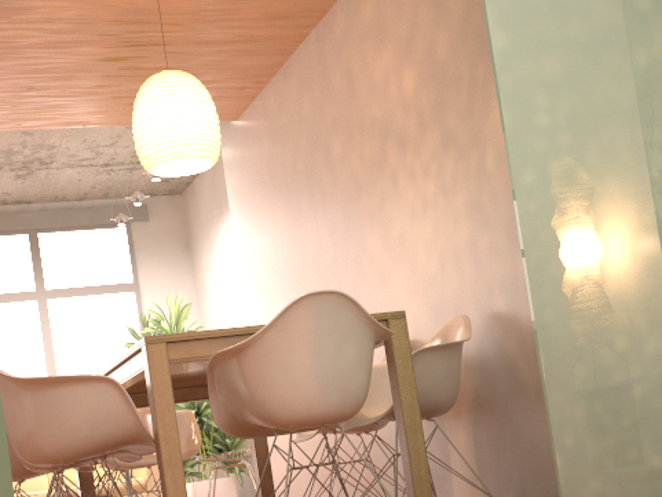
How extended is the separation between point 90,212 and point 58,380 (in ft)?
28.6

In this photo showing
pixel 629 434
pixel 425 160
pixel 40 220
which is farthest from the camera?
pixel 40 220

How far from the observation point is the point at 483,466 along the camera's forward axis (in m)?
5.66

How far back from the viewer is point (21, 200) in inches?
491

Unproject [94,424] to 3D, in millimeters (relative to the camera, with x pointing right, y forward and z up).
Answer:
(-851, 4310, -630)

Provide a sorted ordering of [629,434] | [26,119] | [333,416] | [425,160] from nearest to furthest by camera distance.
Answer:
[629,434] < [333,416] < [425,160] < [26,119]

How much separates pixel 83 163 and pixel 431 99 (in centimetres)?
621

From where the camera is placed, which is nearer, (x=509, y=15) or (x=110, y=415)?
(x=509, y=15)

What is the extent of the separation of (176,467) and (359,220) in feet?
9.35

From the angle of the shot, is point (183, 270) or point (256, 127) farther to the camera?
point (183, 270)

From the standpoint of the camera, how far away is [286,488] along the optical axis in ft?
13.7

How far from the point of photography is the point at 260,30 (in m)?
7.20

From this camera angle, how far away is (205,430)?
11.7m

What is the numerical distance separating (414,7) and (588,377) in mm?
3182

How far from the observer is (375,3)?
21.2ft

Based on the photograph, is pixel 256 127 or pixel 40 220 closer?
pixel 256 127

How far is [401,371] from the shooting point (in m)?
4.64

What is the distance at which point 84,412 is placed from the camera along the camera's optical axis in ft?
14.1

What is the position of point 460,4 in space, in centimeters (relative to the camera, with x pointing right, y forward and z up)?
(58, 562, 107)

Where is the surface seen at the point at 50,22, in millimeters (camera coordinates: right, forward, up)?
(-1484, 6617, 1179)

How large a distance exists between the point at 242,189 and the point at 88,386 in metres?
4.63

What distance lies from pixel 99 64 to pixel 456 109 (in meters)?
2.55

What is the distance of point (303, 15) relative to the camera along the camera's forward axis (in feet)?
23.2
